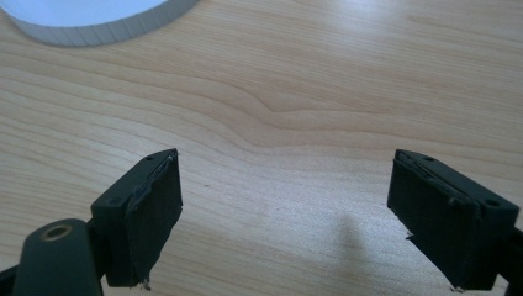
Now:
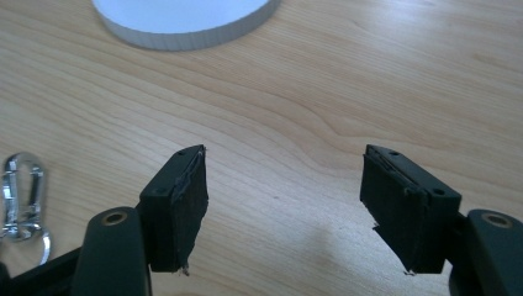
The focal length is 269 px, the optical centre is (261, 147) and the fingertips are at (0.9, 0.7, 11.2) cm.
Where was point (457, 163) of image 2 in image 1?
[397, 125]
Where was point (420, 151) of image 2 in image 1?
[359, 117]
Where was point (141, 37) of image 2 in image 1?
[54, 33]
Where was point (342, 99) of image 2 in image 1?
[276, 74]
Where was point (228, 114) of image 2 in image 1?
[154, 104]
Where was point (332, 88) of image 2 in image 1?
[265, 64]
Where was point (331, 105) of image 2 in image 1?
[264, 82]
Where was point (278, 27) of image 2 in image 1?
[207, 10]
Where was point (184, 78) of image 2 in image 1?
[105, 72]
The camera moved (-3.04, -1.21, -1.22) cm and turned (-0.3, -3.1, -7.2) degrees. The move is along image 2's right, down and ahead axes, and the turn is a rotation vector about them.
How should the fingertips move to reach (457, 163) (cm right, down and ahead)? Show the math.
Same point in image 1: (397, 125)
Lens distortion: small
With the camera's turn undone = (397, 125) rotated by (0.3, 3.1, 7.2) degrees = (418, 142)
Shift in x = 418 − 457 = -39 px
Pixels from centre = 418 − 261 = 157 px
Depth = (focal length × move right − pixels from centre × move ahead) ÷ shift = (269 × (-3.04) − 157 × (-1.22)) ÷ (-39) = (-817.76 − (-191.54)) ÷ (-39) = -626.22 ÷ (-39) = 16.1 cm
Right of the camera ≈ 11.9 cm
Down from the camera ≈ 1.0 cm
Offset = (right, down, depth) − fingertips = (11.9, 1.0, 16.1) − (0.9, 0.7, 11.2) = (11.0, 0.3, 4.9) cm
Would the fingertips close on that exact spot? no
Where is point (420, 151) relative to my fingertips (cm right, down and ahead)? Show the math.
Same point in image 1: (359, 117)
Lens distortion: small
With the camera's turn undone = (359, 117) rotated by (0.3, 3.1, 7.2) degrees = (379, 129)
Shift in x = 379 − 420 = -41 px
Pixels from centre = 379 − 261 = 118 px
Depth = (focal length × move right − pixels from centre × move ahead) ÷ shift = (269 × (-3.04) − 118 × (-1.22)) ÷ (-41) = (-817.76 − (-143.96)) ÷ (-41) = -673.8 ÷ (-41) = 16.4 cm
Right of the camera = (x − centre x) × depth ÷ focal length = (420 − 261) × 16.4 ÷ 269 = 9.7 cm
Down from the camera = (y − centre y) × depth ÷ focal length = (151 − 147) × 16.4 ÷ 269 = 0.2 cm
Offset = (right, down, depth) − fingertips = (9.7, 0.2, 16.4) − (0.9, 0.7, 11.2) = (8.8, -0.5, 5.2) cm
Would the fingertips close on that exact spot? no
